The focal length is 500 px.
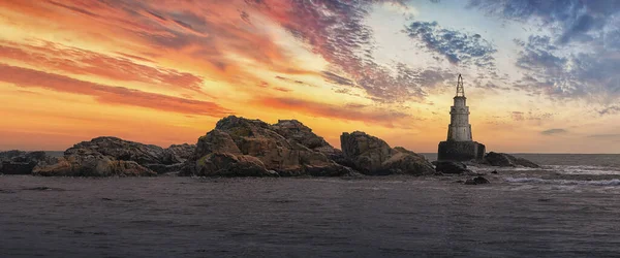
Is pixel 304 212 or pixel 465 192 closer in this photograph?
pixel 304 212

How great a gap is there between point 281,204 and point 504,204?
1355cm

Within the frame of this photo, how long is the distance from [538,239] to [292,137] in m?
61.5

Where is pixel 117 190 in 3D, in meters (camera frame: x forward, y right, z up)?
(39.50, -15.34, -4.89)

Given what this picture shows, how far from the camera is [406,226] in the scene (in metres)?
20.8

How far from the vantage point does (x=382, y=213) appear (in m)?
25.7

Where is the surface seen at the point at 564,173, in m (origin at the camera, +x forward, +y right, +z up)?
(74.50, 38.23, -6.75)

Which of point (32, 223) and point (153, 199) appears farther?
point (153, 199)

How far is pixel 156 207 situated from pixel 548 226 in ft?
64.1

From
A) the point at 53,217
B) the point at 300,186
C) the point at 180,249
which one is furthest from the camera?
the point at 300,186

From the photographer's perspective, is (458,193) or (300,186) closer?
(458,193)

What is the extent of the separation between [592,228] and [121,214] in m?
21.1

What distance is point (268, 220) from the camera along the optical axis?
22562mm

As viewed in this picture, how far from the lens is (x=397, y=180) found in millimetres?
58688

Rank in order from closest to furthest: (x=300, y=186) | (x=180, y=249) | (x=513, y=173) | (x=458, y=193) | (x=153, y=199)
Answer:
(x=180, y=249) → (x=153, y=199) → (x=458, y=193) → (x=300, y=186) → (x=513, y=173)

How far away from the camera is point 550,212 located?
2634cm

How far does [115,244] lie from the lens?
16.2 metres

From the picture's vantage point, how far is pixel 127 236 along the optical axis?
17594 millimetres

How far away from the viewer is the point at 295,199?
32.7 meters

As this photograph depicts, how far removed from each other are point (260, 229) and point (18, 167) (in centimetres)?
6257

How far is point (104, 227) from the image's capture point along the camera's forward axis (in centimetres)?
1981

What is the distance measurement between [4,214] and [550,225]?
81.9 feet

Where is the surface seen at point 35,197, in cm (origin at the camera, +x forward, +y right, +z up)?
(3234, -1788, -448)
